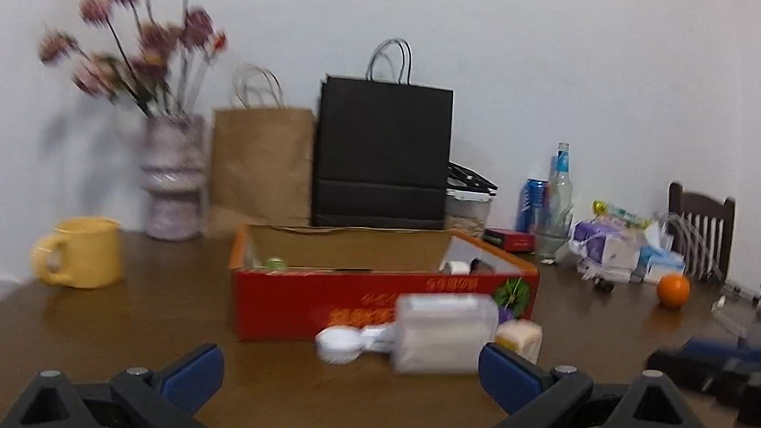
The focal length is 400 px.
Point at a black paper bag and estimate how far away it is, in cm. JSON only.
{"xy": [382, 137], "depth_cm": 72.5}
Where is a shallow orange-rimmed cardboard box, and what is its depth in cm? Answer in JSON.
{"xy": [341, 275], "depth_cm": 35.9}
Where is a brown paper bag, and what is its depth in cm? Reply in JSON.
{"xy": [260, 176], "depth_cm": 74.8}
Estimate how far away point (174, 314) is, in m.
0.40
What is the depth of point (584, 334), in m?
0.42
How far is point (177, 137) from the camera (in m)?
0.66
